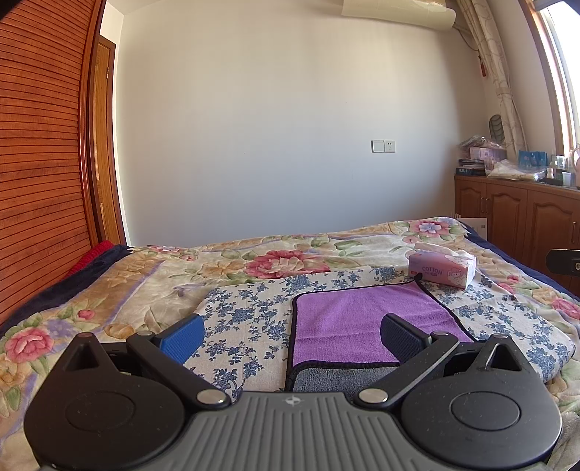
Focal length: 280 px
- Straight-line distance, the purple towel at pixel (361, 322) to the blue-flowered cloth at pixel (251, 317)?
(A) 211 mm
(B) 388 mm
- A
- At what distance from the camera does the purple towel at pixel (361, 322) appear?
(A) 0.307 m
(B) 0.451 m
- B
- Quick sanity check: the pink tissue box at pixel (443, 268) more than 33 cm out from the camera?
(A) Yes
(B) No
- A
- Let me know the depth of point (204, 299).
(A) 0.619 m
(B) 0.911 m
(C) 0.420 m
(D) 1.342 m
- A
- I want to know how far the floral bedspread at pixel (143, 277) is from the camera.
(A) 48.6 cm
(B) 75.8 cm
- B
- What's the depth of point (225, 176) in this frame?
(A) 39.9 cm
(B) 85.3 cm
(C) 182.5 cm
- C
